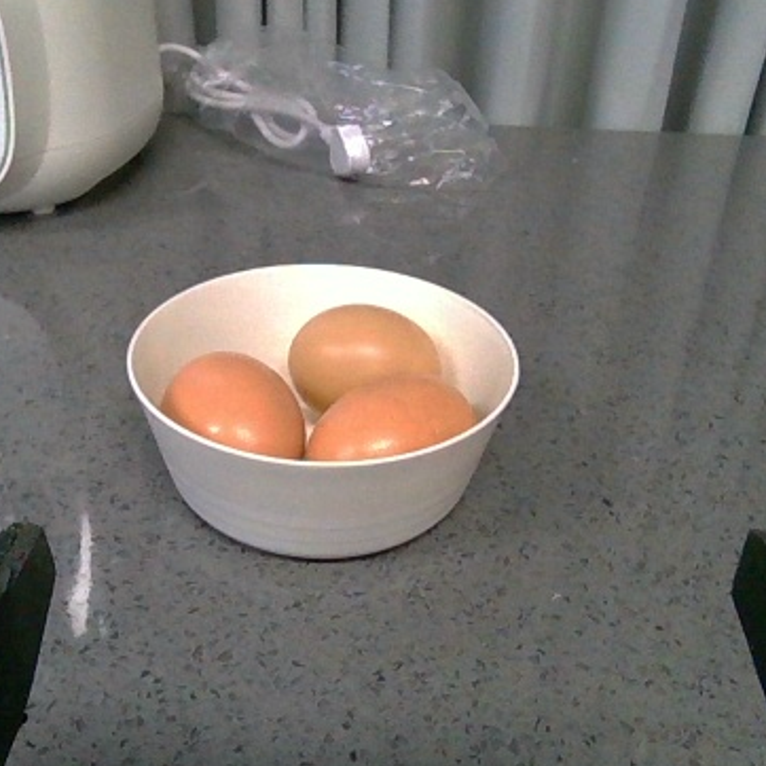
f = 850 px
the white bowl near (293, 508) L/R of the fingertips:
left
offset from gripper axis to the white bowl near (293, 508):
1.3 centimetres left, then 7.6 centimetres down
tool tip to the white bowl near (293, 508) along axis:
9.8 centimetres
